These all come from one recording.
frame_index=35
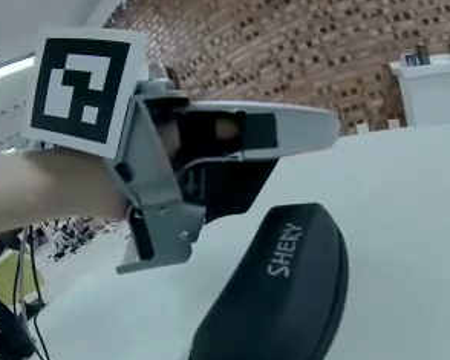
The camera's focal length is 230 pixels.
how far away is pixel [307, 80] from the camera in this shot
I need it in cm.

195.3

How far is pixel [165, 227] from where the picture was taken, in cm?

13.6

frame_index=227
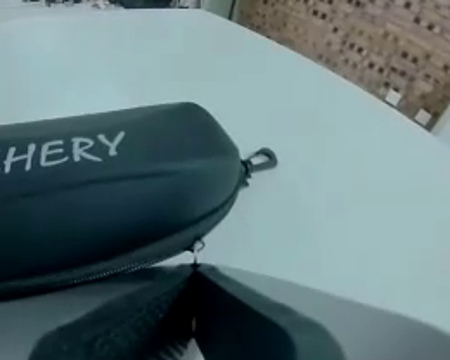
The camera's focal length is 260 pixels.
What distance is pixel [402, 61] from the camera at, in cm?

150.8

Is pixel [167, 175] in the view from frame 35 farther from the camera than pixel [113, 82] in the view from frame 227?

no

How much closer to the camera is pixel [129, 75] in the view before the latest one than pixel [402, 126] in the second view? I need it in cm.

19.6

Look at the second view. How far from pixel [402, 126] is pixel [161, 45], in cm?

34.3

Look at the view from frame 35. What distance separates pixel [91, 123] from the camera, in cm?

10.7

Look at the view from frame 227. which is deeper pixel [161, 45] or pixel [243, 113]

pixel [161, 45]

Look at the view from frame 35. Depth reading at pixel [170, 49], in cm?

231.0

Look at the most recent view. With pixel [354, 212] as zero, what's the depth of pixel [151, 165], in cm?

-8.5

